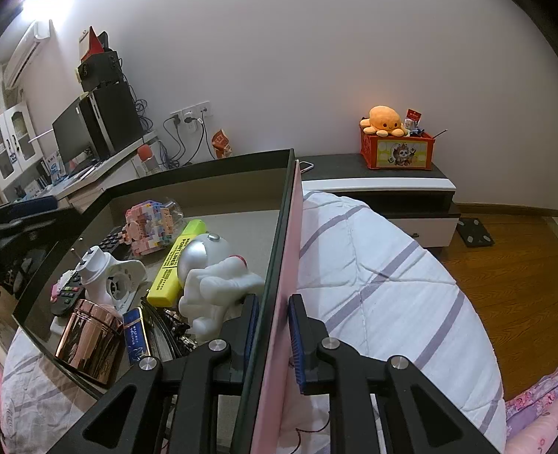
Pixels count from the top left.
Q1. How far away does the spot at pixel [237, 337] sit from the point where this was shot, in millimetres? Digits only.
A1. 80

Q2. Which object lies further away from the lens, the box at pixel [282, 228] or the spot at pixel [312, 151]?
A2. spot at pixel [312, 151]

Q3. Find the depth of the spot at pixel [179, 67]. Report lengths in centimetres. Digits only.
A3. 88.5

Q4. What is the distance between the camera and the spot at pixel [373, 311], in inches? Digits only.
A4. 5.1

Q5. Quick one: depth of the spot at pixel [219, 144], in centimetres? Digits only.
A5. 105.5

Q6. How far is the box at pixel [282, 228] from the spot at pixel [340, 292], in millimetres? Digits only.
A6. 62

